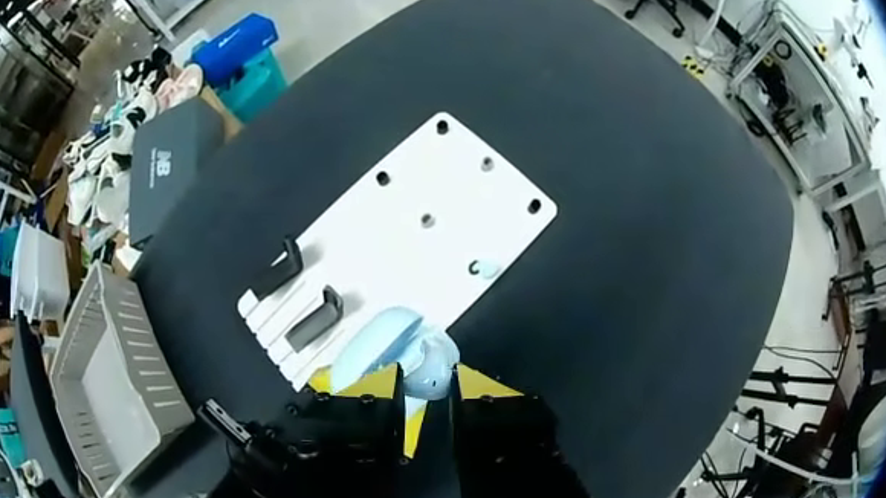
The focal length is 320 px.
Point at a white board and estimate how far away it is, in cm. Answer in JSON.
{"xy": [443, 205], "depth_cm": 29.6}
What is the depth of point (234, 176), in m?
0.334
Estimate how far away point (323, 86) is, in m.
0.353
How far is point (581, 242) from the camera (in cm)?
28.7
